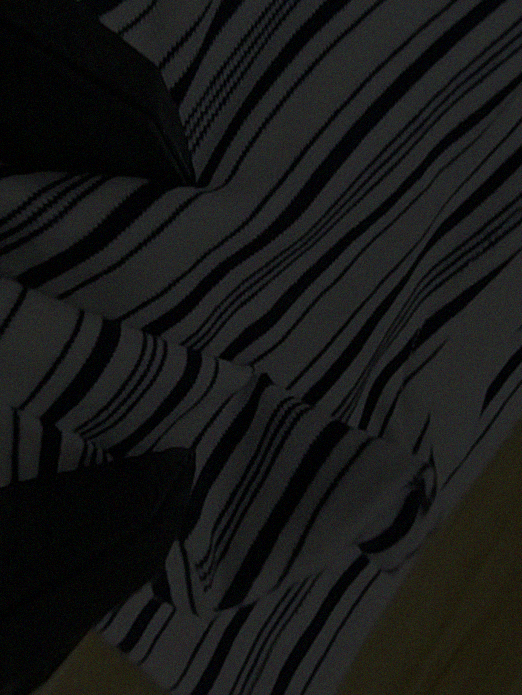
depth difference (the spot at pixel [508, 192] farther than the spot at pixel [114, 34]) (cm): 7.4
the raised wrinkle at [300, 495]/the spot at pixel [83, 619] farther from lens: raised wrinkle at [300, 495]
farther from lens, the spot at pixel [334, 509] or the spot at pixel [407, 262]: spot at pixel [407, 262]
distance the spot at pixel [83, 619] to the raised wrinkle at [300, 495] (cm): 5.7
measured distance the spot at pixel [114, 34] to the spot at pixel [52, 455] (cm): 6.9
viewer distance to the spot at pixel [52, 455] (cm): 8.3
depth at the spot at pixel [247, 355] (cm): 10.8
